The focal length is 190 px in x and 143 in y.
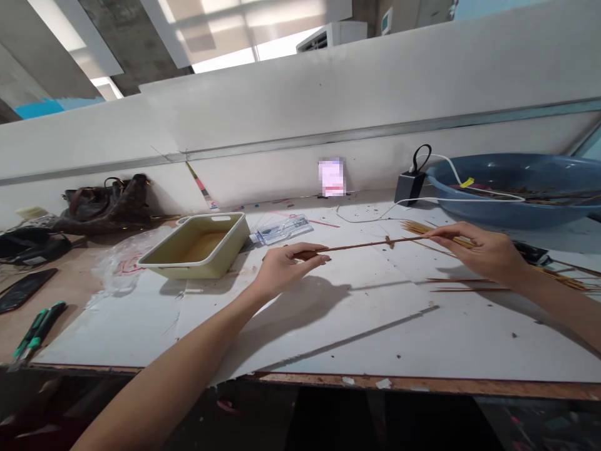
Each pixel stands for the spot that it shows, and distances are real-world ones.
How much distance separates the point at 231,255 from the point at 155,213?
703 millimetres

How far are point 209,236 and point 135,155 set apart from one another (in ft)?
1.497

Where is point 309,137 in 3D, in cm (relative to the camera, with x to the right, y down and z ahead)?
(2.9, -37.1, 61.4)

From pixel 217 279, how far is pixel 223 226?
0.851 feet

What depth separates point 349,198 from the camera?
74.5cm

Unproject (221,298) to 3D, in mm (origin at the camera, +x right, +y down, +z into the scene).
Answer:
(-169, 206, 407)

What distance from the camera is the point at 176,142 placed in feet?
2.049

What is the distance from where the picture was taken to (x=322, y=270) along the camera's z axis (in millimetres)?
438

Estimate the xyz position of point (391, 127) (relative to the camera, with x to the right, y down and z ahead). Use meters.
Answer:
(0.259, -0.370, 0.557)

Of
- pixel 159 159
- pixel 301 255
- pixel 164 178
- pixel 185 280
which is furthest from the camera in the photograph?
pixel 164 178

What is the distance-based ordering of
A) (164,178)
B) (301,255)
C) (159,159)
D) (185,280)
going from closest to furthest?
(301,255) < (185,280) < (159,159) < (164,178)

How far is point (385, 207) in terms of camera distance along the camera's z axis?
0.666 meters

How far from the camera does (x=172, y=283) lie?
481 millimetres

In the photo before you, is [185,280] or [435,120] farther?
[435,120]

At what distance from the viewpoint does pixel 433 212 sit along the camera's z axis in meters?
0.603

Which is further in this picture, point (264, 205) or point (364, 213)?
point (264, 205)

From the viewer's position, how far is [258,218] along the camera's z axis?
0.709 m

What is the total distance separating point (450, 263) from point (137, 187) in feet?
3.441

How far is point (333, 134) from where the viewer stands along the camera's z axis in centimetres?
57.8

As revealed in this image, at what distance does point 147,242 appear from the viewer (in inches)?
21.35

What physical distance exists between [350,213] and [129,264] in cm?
71.2

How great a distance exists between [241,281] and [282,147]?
0.548 m

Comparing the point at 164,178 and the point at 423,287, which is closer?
the point at 423,287
